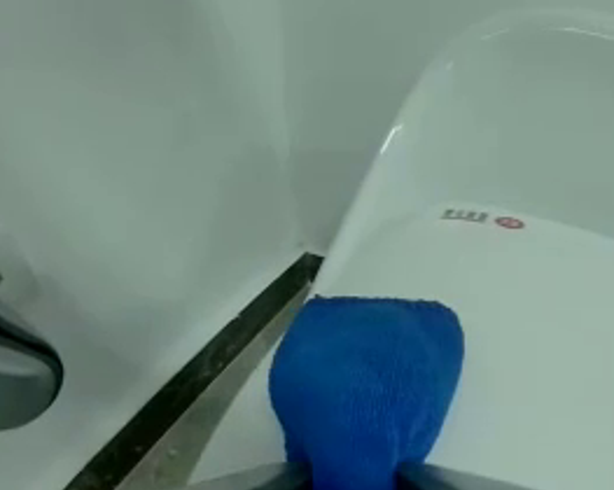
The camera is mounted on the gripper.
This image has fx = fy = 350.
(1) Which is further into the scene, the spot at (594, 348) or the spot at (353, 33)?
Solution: The spot at (353, 33)
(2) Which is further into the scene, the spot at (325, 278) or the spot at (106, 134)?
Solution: The spot at (106, 134)
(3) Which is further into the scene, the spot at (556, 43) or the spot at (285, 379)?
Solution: The spot at (556, 43)
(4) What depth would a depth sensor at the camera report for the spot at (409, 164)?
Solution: Approx. 28.8 centimetres
